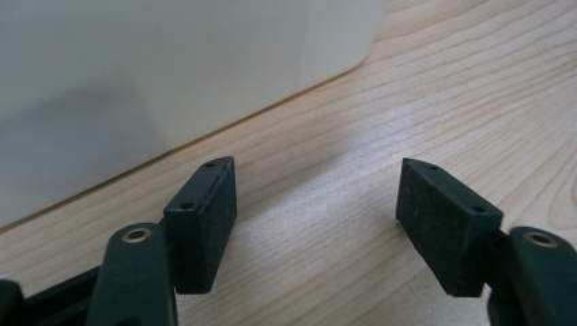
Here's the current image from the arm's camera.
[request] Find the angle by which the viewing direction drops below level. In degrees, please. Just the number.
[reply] 60
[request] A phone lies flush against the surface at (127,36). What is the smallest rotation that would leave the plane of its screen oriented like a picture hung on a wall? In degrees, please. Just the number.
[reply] 4
